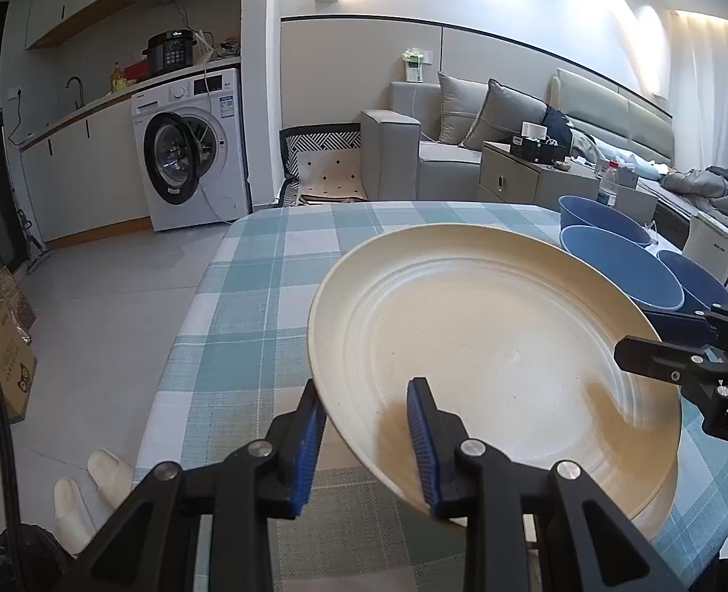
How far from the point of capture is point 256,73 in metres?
1.35

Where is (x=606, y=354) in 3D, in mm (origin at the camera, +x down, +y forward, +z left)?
(34, 152, -147)

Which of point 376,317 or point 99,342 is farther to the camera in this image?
point 99,342

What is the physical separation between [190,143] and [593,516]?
5.521ft

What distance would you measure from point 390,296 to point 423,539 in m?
0.15

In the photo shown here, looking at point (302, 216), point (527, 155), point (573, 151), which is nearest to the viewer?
point (302, 216)

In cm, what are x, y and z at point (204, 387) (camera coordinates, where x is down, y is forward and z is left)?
(7.6, 24.0, 13.5)

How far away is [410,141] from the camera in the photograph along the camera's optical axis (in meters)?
1.36

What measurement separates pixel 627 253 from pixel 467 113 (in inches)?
76.50

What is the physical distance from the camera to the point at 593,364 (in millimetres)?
148

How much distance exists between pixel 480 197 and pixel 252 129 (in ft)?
4.11

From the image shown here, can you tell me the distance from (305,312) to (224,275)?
5.51 inches

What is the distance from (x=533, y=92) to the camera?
2.01 metres

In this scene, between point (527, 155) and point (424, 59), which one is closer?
point (527, 155)

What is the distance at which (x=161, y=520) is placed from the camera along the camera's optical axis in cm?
4.7

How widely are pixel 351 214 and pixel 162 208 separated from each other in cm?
175.3

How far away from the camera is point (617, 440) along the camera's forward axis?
112mm

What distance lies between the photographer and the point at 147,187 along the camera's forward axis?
160.8 centimetres

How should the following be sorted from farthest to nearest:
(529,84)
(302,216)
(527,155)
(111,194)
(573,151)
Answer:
(529,84)
(111,194)
(573,151)
(527,155)
(302,216)

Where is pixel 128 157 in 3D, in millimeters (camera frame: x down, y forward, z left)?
(-947, 1592, 1590)

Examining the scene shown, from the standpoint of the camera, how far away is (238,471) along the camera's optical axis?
0.07 metres

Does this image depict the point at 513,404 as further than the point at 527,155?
No

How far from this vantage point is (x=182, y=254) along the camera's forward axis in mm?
1525
